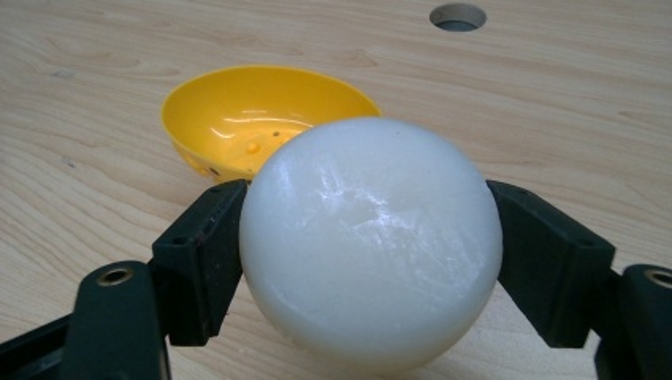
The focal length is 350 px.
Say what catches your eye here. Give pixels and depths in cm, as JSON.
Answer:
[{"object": "yellow bowl", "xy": [254, 119], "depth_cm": 21.4}, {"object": "white ball", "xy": [370, 241], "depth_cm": 7.2}]

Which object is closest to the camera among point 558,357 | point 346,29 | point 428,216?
point 428,216

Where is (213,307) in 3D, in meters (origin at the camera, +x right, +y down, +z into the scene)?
(-0.026, 0.025, 0.072)

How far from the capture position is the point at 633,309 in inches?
2.27

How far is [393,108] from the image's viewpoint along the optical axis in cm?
25.1

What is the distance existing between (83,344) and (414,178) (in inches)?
2.62

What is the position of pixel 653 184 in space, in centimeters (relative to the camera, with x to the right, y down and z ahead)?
(18.2, -0.3, 19.5)

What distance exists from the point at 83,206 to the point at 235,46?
18.8 centimetres

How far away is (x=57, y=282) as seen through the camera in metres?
0.197

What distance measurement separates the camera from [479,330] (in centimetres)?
16.0

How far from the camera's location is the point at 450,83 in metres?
0.262

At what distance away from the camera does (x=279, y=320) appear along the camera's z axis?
0.072 metres

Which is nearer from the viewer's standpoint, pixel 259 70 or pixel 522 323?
pixel 522 323

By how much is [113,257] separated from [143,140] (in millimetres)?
97

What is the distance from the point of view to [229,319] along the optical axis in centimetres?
17.4

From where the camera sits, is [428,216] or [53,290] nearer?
[428,216]

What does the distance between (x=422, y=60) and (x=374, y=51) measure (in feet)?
0.137

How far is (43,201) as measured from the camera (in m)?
0.234
